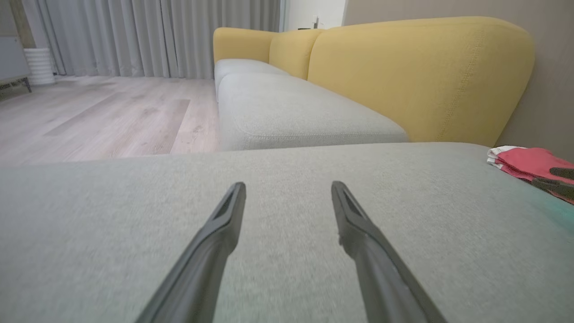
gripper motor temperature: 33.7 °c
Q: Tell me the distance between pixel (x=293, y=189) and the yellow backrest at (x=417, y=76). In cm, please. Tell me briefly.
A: Best guess: 70.5 centimetres.
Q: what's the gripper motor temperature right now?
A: the gripper motor is at 33.7 °c.
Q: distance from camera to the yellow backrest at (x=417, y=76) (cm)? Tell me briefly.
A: About 71.3 centimetres.
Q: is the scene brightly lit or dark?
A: brightly lit
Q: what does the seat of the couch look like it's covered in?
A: woven fabric
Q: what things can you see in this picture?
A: sofa, curtains, floor, folded cloth, gripper fingers
